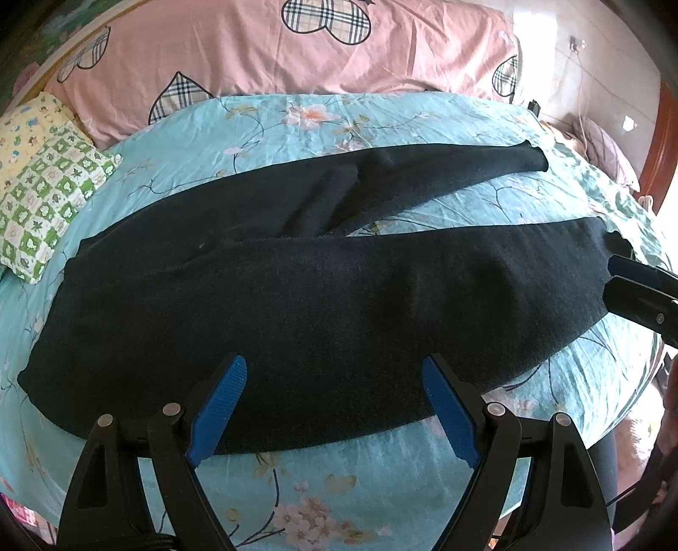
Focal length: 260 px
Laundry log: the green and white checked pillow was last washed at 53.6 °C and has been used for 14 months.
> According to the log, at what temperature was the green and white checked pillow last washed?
It was last washed at 53.6 °C.
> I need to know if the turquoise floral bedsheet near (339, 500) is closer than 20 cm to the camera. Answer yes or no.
Yes
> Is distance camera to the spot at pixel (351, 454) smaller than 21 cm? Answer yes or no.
Yes
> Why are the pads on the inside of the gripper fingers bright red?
They're blue, not red.
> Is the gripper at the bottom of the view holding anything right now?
No, its jaws are open and empty.
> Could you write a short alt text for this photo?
Dark trousers lie spread across a floral bed while robotic grippers reach in from the edges.
